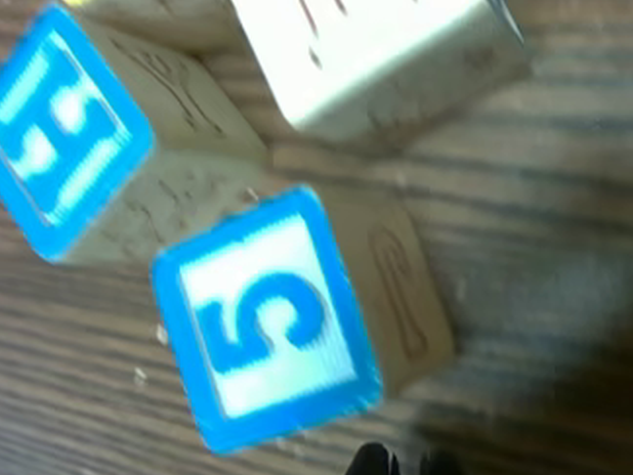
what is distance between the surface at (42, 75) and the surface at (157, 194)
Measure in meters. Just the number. 0.025
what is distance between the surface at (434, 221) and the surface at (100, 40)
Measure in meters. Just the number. 0.061
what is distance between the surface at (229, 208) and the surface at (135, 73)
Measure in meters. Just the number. 0.032
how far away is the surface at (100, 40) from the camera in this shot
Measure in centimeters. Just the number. 10.7
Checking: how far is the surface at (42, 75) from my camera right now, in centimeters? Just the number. 10.9
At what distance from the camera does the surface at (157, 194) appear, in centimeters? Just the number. 10.9
